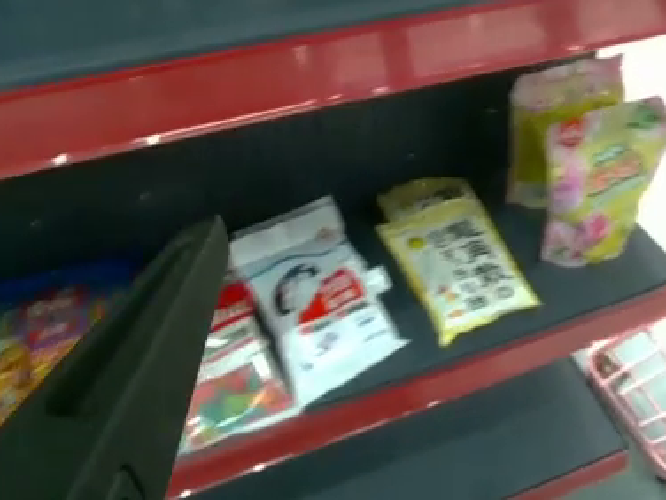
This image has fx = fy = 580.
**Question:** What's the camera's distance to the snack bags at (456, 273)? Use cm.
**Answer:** 69.7cm

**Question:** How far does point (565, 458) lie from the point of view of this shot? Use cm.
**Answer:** 93.3cm

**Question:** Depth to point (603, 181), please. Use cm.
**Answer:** 64.9cm

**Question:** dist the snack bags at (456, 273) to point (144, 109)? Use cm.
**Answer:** 45.7cm

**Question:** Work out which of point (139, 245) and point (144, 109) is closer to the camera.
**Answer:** Point (144, 109)

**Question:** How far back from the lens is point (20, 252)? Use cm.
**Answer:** 73.3cm

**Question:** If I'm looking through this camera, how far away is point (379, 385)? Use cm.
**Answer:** 63.7cm

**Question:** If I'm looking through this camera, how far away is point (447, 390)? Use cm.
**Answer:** 65.9cm

